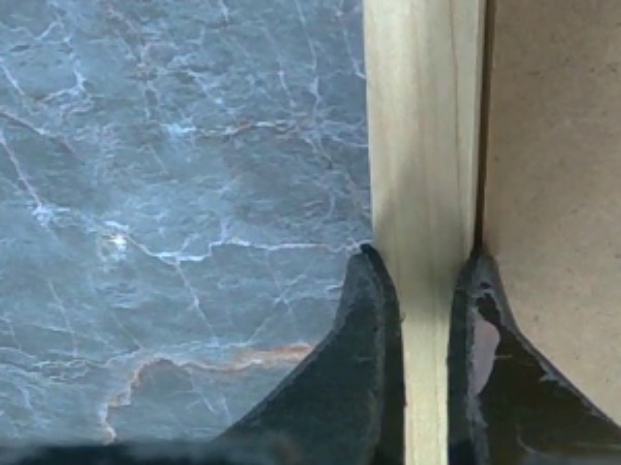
the spot at column 218, row 9 depth (from camera): 13.9 centimeters
distance from camera to the spot at column 286, row 129: 15.0 centimeters
distance from camera to the spot at column 597, row 277: 15.2 centimeters
